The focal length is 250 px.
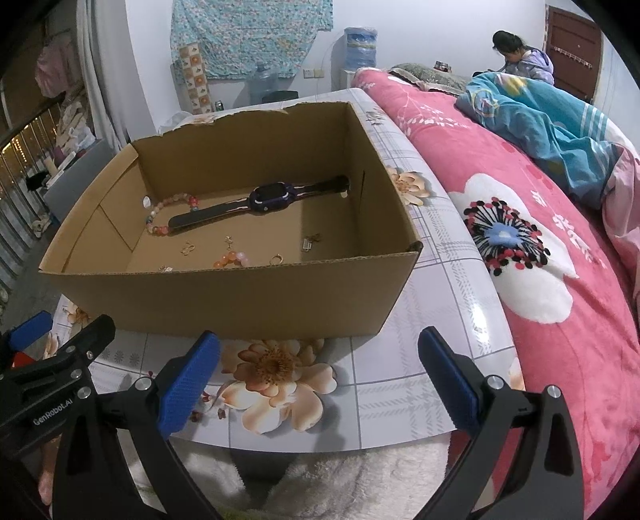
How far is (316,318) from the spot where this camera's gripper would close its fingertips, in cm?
2.0

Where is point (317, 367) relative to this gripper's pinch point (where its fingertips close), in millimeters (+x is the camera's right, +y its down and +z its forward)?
(-2, 43, 48)

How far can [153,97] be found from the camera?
1179 millimetres

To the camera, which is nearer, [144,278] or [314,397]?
[144,278]

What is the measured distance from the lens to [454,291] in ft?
0.64

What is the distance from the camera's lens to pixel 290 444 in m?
0.14

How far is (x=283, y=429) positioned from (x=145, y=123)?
202.5 cm

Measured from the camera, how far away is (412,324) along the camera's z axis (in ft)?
0.62

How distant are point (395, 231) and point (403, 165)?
0.23 metres

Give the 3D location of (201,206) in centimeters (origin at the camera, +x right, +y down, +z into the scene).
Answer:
(-15.7, -7.8, 29.7)

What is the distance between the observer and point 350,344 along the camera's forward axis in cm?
18.6

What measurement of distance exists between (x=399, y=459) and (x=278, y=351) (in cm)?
13.3

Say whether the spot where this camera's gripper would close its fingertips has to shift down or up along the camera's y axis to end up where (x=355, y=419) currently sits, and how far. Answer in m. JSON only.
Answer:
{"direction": "down", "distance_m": 0.075}

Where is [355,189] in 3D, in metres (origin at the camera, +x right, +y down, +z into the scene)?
(0.038, -0.076, 0.240)

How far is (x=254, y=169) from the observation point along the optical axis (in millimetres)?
286

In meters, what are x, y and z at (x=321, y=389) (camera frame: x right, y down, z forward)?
(0.003, 0.093, 0.166)

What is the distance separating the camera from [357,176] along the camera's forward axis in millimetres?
224

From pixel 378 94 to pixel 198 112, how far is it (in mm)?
1750

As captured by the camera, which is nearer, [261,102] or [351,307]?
[351,307]

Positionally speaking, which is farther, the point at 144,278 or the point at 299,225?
the point at 299,225

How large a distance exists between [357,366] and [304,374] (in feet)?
0.13

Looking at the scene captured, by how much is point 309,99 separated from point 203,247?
21.76 inches

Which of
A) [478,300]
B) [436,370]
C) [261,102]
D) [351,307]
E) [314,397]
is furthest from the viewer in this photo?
[261,102]

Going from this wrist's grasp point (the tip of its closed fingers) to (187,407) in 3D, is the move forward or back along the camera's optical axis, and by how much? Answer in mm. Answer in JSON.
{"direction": "back", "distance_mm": 63}

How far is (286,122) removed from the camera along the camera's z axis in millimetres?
241

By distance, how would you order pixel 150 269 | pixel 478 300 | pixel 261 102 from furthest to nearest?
pixel 261 102 > pixel 150 269 > pixel 478 300

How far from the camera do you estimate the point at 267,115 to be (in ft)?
0.76
